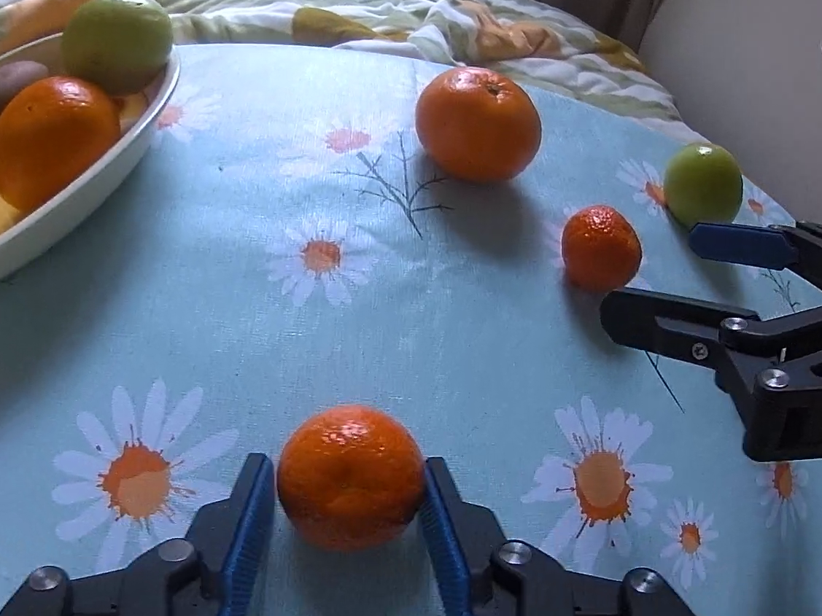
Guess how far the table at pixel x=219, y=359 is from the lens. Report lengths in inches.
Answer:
6 inches.
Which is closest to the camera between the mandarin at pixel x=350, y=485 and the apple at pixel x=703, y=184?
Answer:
The mandarin.
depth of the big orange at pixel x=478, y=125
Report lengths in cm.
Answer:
16 centimetres.
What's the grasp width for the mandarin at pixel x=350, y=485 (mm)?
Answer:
36 millimetres.
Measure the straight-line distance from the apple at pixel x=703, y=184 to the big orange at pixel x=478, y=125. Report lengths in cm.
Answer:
15 centimetres.
